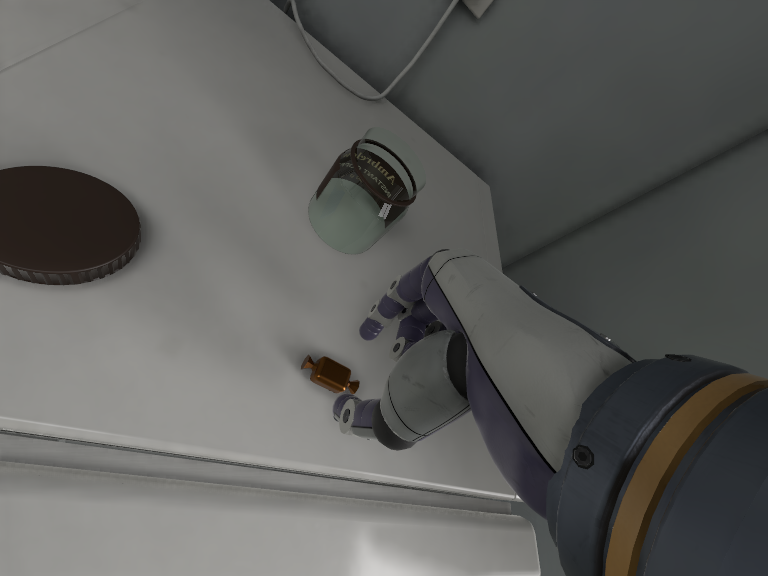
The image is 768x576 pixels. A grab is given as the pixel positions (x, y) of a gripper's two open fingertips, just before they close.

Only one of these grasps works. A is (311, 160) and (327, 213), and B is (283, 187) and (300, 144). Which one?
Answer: A

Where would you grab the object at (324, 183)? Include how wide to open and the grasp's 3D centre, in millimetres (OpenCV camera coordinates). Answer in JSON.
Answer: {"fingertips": [[308, 179], [335, 192]], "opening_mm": 25, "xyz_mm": [-54, -88, 256]}

